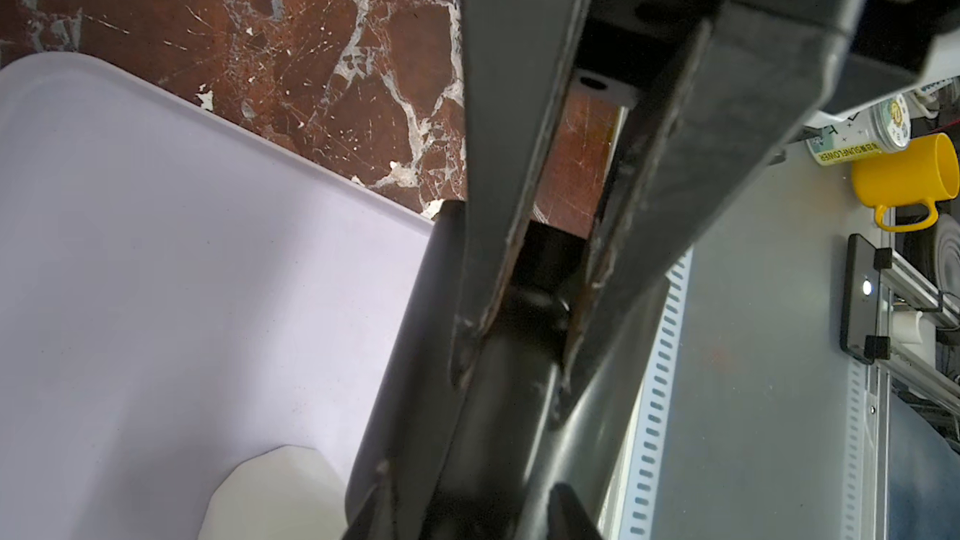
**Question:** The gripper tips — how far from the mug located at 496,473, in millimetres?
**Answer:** 10 mm

